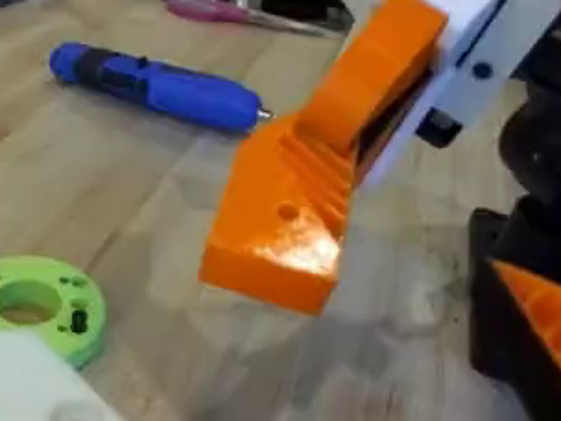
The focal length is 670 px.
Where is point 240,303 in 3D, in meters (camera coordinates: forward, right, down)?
(0.435, -0.026, 0.060)

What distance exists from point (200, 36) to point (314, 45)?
15.4cm

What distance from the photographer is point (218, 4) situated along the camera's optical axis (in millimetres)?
919

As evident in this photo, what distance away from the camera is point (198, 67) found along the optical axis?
2.474ft

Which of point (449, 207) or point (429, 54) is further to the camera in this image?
point (449, 207)

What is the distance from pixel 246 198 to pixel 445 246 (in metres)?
0.38

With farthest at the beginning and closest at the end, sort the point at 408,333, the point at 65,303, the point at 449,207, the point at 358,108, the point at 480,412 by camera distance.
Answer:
the point at 449,207
the point at 408,333
the point at 480,412
the point at 65,303
the point at 358,108

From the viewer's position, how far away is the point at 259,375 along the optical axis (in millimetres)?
386

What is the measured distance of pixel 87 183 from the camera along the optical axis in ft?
1.67

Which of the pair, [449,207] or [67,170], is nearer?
[67,170]

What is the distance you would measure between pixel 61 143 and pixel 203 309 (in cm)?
22.4

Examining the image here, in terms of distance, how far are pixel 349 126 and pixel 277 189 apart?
0.109 ft

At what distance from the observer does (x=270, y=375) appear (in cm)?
38.8

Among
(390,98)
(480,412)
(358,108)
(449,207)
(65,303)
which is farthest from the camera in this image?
(449,207)

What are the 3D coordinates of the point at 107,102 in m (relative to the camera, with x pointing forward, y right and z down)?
(0.634, -0.165, -0.104)

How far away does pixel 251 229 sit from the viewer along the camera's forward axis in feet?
0.63

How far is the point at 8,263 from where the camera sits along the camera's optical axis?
38.1 cm

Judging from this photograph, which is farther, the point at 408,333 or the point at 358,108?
the point at 408,333

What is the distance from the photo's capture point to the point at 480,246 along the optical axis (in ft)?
1.79

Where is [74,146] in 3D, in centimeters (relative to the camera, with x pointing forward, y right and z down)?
(55.1, -17.2, -5.4)

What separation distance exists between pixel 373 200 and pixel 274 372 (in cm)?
24.0

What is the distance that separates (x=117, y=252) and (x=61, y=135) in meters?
0.17

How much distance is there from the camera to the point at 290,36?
91.3 cm
